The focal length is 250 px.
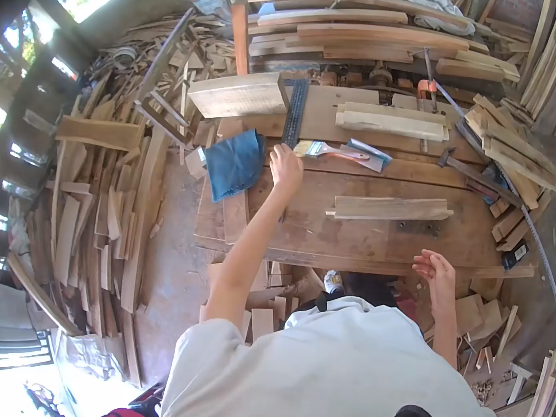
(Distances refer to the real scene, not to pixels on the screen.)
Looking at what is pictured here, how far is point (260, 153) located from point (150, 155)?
1.58 meters

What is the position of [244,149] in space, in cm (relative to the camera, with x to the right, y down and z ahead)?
(-8.7, -15.1, 61.3)

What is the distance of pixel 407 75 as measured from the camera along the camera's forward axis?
0.78m

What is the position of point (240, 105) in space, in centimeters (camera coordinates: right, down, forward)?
(-11.2, -28.8, 64.8)

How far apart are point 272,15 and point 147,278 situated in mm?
1883

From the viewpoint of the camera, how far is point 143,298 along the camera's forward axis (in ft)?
5.41

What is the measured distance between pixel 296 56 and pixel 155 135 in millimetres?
1493

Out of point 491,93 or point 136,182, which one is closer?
point 491,93

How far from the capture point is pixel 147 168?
177.1 centimetres

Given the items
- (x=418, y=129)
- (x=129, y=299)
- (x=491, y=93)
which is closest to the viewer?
(x=418, y=129)

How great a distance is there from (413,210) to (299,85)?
487 millimetres

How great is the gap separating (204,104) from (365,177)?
49.2 centimetres

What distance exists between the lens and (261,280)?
1309 millimetres

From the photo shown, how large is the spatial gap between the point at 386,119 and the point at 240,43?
1.672 ft

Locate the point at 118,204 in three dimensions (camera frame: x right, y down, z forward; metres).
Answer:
(-1.264, -0.023, 1.638)

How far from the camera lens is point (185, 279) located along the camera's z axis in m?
1.59

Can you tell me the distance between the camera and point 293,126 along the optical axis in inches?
25.57

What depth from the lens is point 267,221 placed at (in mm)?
466

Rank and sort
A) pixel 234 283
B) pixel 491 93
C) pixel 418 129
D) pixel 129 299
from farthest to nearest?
pixel 129 299 > pixel 491 93 > pixel 418 129 > pixel 234 283

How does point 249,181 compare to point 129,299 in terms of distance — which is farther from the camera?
point 129,299

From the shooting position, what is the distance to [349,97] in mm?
609

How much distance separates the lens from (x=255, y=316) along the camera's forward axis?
1389 millimetres

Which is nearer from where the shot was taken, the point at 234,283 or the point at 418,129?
the point at 234,283
